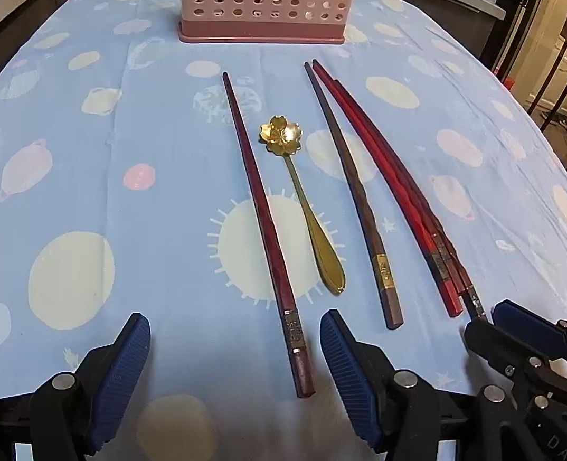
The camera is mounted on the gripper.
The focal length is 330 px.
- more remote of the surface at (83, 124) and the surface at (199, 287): the surface at (83, 124)
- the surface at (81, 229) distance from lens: 0.151 m
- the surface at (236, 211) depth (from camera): 0.175 m
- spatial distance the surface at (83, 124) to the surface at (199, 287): 0.153 m
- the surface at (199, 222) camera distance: 0.167 m
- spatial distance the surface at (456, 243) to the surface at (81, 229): 0.227 m
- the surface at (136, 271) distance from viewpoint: 0.146 m
